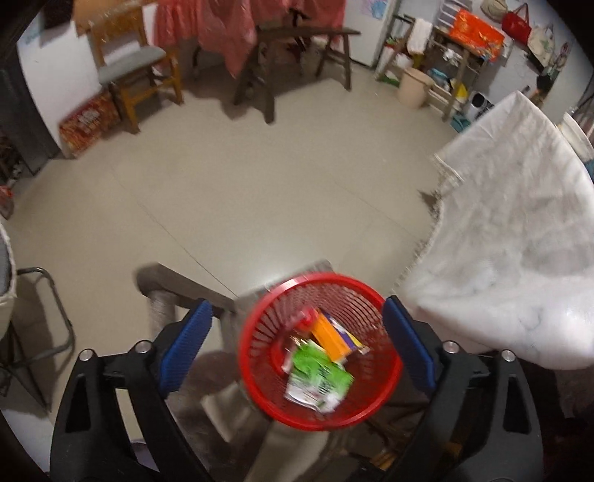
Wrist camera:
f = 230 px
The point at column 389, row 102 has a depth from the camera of 1422 mm.
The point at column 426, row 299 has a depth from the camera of 266 mm.
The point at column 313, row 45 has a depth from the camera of 1471 mm.
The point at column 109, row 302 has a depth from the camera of 598 mm.
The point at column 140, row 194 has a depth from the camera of 817 mm.
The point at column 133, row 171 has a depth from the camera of 871 mm.
